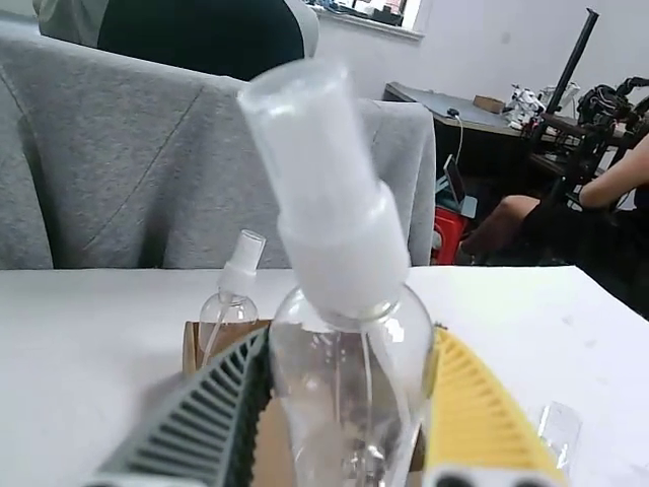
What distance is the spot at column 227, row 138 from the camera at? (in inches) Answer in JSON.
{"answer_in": 19.0}
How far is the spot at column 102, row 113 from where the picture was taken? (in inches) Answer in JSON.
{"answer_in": 17.3}
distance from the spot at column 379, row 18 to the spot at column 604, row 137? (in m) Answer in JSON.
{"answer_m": 1.181}
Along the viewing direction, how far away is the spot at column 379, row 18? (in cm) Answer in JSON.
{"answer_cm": 221.4}
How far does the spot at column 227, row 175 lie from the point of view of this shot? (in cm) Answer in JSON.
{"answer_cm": 50.2}
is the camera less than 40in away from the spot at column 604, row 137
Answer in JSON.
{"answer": false}
